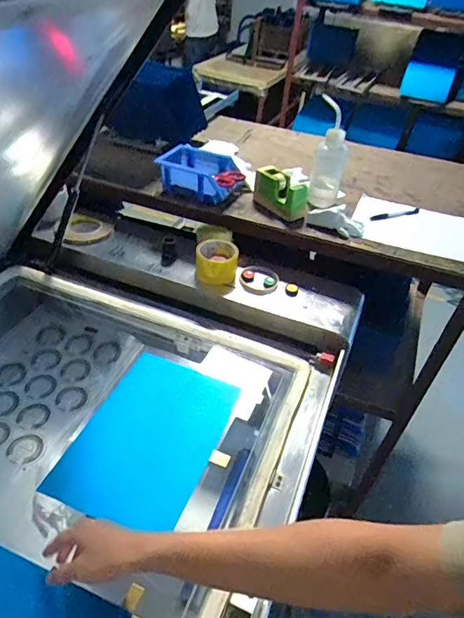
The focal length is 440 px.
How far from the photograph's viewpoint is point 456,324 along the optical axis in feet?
3.26

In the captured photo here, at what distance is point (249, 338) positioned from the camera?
926mm

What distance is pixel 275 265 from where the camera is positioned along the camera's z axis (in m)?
1.03

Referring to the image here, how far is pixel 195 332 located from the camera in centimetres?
89.5

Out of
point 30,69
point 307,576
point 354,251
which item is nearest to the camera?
point 307,576

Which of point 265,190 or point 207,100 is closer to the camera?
point 265,190

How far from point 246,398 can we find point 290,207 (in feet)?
1.38

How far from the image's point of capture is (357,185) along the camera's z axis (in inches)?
46.31

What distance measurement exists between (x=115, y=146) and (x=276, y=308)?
0.69m

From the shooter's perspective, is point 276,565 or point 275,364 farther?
point 275,364

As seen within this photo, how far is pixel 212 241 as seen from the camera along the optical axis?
0.97m

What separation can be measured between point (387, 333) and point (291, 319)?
12.46 inches

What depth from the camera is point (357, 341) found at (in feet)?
3.66

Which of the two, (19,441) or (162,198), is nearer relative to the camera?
(19,441)

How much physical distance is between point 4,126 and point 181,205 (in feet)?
1.28

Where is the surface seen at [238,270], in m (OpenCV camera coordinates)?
(0.015, -0.084, 0.962)

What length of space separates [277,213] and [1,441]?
27.50 inches

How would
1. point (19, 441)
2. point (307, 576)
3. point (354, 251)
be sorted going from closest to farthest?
point (307, 576) < point (19, 441) < point (354, 251)

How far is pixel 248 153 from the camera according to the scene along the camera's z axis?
134.3 cm

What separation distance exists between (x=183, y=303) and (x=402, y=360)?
57.7cm

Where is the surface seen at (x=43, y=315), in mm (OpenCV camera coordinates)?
(-400, 14, 932)

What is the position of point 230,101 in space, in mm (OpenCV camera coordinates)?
(-6, -727, 1539)

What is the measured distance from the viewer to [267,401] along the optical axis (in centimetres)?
79.3
